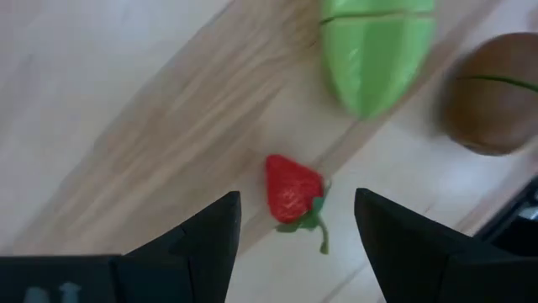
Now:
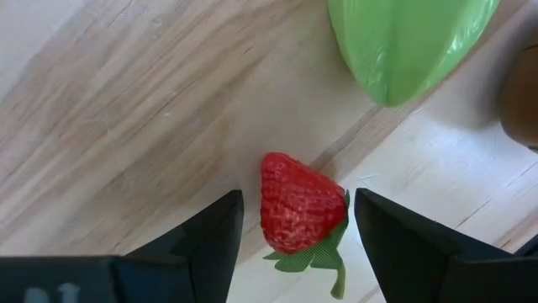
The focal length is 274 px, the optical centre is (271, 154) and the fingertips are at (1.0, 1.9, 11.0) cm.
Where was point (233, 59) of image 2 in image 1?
[261, 89]
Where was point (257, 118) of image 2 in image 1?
[276, 129]
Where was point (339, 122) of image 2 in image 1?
[330, 133]
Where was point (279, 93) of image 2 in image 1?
[290, 113]
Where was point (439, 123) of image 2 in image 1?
[402, 133]
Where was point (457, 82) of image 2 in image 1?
[413, 104]
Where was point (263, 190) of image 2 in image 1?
[268, 179]
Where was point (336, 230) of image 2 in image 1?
[316, 202]
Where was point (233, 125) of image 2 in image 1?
[261, 133]
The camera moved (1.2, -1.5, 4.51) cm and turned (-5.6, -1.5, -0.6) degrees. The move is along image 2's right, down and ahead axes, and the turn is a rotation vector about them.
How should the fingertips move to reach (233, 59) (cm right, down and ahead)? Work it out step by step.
Match in image 1: (261, 89)
Lens distortion: small
With the camera's turn undone = (261, 89) rotated by (5.6, 1.5, 0.6) degrees = (269, 60)
Disparity in x = 269 - 233 = 36 px
Pixels from centre = 269 - 271 = -2 px
Depth = (focal length × move right - pixels from centre × move ahead) / disparity = (274 × 1.2 - (-2) × 4.51) / 36 = (328.8 - (-9.02)) / 36 = 337.82 / 36 = 9.4 cm
Right of the camera = (x - centre x) × depth / focal length = (233 - 271) × 9.4 / 274 = -1.3 cm
Down from the camera = (y - centre y) × depth / focal length = (59 - 154) × 9.4 / 274 = -3.3 cm
Offset = (right, down, depth) - fingertips = (-1.3, -3.3, 9.4) - (1.0, 1.9, 11.0) = (-2.3, -5.2, -1.6) cm
Is that point where the fingertips would close? no
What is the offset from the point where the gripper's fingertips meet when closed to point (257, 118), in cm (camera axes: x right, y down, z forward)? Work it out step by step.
Match in image 1: (276, 129)
Lens distortion: small
With the camera's turn undone = (276, 129) rotated by (5.6, 1.5, 0.6) degrees = (284, 102)
Disparity in x = 284 - 257 = 27 px
Pixels from centre = 284 - 271 = 13 px
Depth = (focal length × move right - pixels from centre × move ahead) / disparity = (274 × 1.2 - 13 × 4.51) / 27 = (328.8 - 58.63) / 27 = 270.17 / 27 = 10.0 cm
Right of the camera = (x - centre x) × depth / focal length = (257 - 271) × 10.0 / 274 = -0.5 cm
Down from the camera = (y - centre y) × depth / focal length = (118 - 154) × 10.0 / 274 = -1.3 cm
Offset = (right, down, depth) - fingertips = (-0.5, -1.3, 10.0) - (1.0, 1.9, 11.0) = (-1.5, -3.2, -1.0) cm
Is that point where the fingertips would close? no
